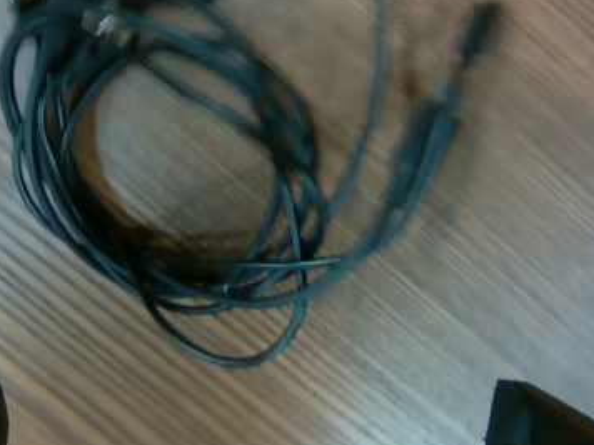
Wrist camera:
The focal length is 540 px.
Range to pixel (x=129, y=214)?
That's 0.219 metres.
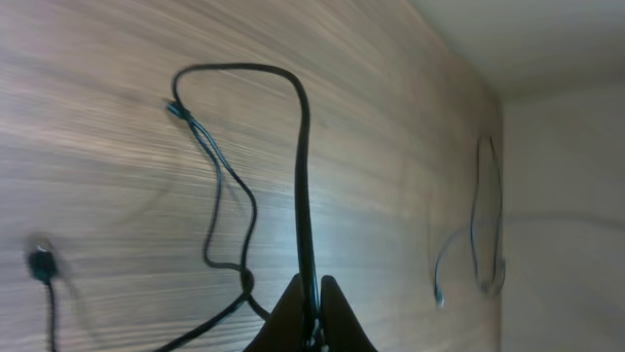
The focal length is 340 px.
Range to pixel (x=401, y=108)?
That's 0.554 metres.
